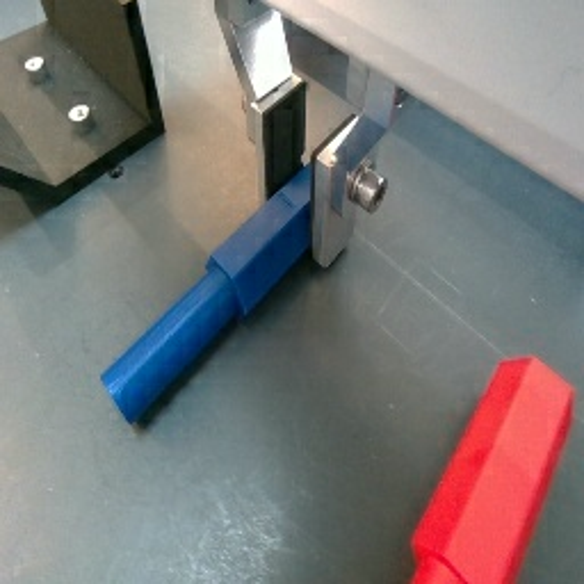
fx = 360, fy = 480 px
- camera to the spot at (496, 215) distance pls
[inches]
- About 6.3 in.
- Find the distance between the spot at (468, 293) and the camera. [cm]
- About 14.1 cm.
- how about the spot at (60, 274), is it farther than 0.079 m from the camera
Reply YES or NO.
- YES.
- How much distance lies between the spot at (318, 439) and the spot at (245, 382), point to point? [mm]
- About 29 mm.
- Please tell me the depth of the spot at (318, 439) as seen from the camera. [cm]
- About 11.4 cm.
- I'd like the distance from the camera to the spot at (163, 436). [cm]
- About 11.4 cm.
